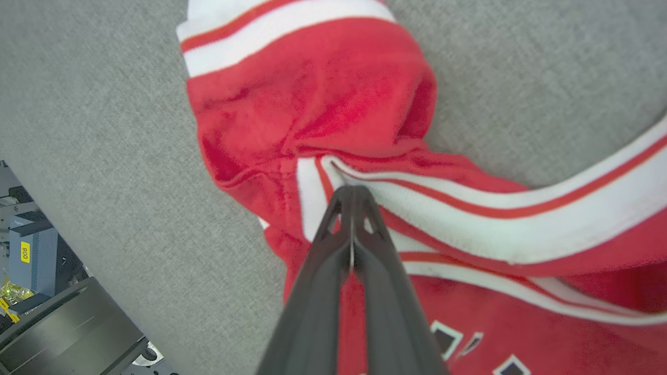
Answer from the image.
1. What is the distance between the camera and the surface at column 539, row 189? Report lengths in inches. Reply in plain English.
Its depth is about 4.0 inches.
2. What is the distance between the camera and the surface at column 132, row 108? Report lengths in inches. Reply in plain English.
Its depth is about 5.1 inches.
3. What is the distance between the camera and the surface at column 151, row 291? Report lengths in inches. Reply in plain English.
Its depth is about 6.3 inches.
